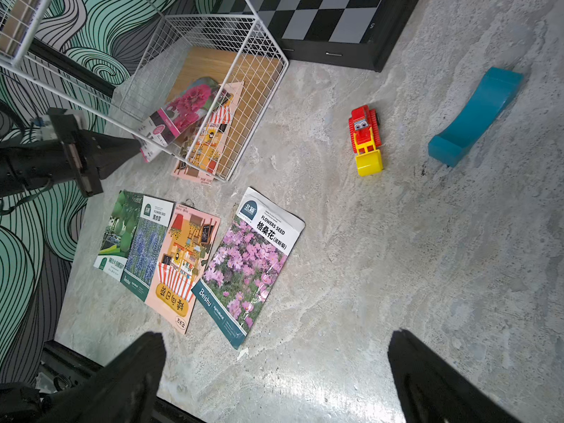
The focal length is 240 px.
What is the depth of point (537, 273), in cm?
17.6
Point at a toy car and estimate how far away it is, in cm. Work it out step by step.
Location: (363, 122)
Opposite edges: (360, 107), (371, 174)
Size in pixels = √((371 − 360)² + (174 − 107)²) = 68 px
Actual size ≈ 6.8 cm
Distance = focal length × actual size / size in pixels = 240 × 6.8 / 68 = 24.0 cm
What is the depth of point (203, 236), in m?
0.377
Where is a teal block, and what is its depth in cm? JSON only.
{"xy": [450, 144], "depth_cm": 20.6}
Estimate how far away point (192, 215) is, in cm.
40.0
